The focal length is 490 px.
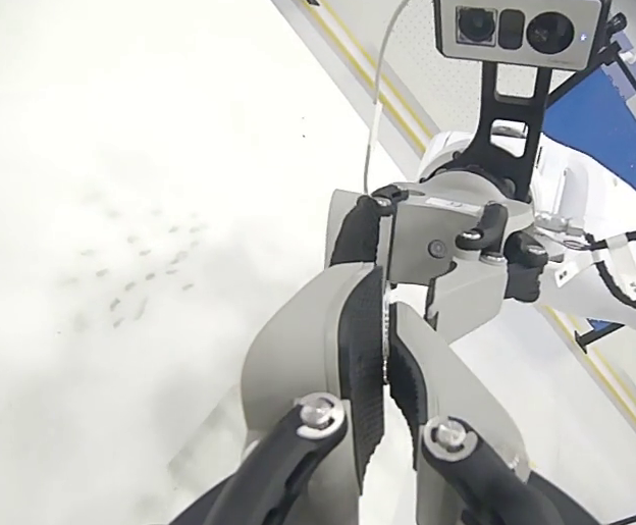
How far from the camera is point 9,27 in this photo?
0.322 meters

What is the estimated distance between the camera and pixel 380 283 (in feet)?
0.421

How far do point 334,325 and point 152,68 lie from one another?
358 millimetres

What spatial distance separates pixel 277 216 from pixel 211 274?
10.6 cm

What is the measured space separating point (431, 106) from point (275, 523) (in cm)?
299.2

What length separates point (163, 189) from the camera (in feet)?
1.102

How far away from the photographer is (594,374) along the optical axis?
10.780 feet

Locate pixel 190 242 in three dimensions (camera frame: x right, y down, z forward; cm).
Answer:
(-8.0, -1.2, 32.7)

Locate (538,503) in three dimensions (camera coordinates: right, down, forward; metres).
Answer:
(0.035, 0.039, 0.071)

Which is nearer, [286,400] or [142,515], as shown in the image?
[286,400]

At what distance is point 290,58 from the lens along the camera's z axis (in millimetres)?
602

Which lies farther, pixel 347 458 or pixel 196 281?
pixel 196 281

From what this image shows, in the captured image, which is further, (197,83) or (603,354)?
(603,354)

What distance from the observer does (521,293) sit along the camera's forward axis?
0.656 ft

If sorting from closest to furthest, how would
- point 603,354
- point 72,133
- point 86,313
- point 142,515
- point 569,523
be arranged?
1. point 569,523
2. point 142,515
3. point 86,313
4. point 72,133
5. point 603,354

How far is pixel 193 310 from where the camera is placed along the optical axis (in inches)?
11.70

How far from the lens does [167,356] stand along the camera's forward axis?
0.269m

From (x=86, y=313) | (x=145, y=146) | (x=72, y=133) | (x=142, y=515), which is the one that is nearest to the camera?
(x=142, y=515)

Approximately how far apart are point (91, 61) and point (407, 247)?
0.883ft

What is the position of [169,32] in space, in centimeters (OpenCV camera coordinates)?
(-12.3, -19.2, 44.7)

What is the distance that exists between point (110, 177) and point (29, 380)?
0.136m

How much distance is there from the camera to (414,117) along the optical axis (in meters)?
2.900

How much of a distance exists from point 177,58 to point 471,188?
30.4 cm
